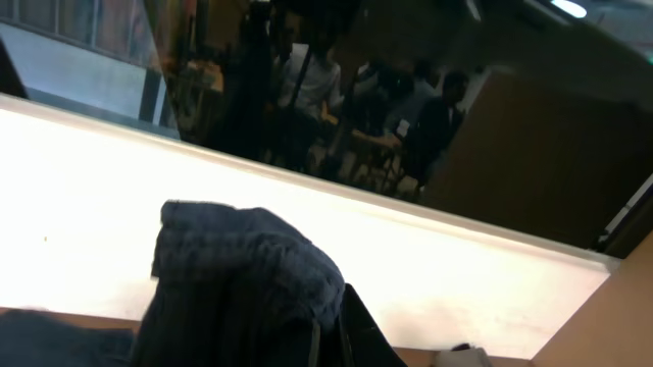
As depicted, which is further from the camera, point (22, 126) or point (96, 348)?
point (96, 348)

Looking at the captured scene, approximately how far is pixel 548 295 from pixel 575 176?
0.334 meters

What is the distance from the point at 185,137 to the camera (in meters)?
0.594

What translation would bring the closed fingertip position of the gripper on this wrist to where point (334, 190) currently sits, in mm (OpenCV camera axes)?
(9, -22, 535)

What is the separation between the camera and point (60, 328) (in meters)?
0.530

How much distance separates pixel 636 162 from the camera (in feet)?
2.506

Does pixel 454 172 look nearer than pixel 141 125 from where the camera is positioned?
No

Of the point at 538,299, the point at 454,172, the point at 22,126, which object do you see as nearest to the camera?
the point at 22,126

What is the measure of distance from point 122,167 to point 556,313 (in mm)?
1114

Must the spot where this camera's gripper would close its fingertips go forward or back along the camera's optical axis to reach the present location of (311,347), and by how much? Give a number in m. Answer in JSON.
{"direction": "back", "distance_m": 0.032}

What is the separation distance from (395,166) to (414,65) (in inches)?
7.84

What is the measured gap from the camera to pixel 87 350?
52.8 centimetres

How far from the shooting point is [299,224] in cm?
62.3

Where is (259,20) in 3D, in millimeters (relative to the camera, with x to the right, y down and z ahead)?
(-113, -264, 533)

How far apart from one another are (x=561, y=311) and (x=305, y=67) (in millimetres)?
957

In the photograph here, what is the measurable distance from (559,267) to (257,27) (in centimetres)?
89.3

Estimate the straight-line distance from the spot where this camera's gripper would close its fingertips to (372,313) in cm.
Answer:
73.7

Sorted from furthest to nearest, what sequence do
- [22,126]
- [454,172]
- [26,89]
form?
[454,172] > [26,89] > [22,126]

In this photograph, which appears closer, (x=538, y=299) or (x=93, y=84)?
(x=93, y=84)

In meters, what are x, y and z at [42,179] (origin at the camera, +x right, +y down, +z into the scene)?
(-0.438, -0.006, 0.500)

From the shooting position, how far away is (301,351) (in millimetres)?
61

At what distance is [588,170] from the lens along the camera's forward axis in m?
0.757

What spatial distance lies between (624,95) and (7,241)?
1179 mm

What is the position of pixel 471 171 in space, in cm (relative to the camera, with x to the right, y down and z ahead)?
(30.8, -2.7, 71.6)

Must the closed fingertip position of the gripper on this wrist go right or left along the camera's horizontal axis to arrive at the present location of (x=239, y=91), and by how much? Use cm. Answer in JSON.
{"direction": "left", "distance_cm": 15.6}

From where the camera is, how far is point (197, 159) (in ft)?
1.754

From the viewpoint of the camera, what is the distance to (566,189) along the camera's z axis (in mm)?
774
